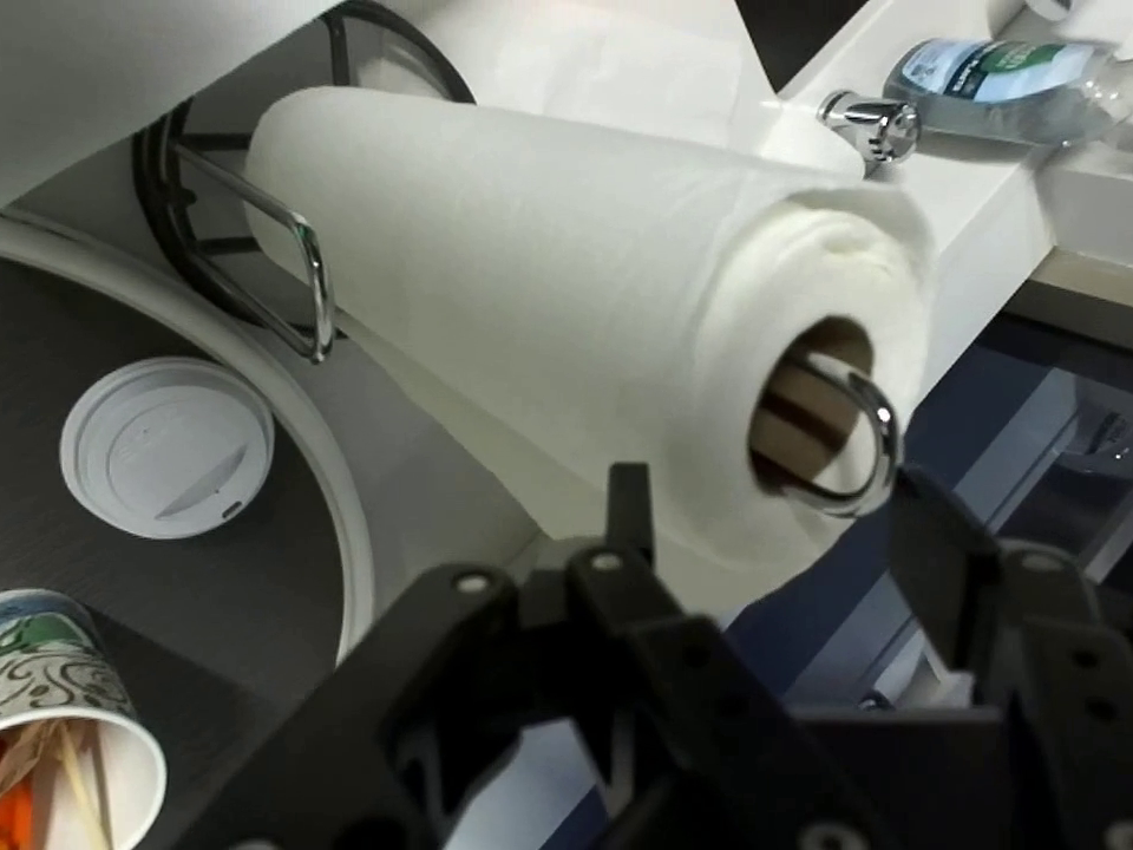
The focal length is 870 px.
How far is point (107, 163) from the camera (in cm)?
37.8
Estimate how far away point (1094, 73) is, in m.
0.55
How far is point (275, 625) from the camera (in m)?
0.48
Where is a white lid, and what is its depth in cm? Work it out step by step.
Location: (168, 432)
Edge pixels: (167, 358), (167, 538)
Size in pixels = 538 - 358 = 180 px
True size ≈ 8.8 cm
Distance from the camera = focal length · true size / size in pixels = 870 · 8.8 / 180 = 42.5 cm
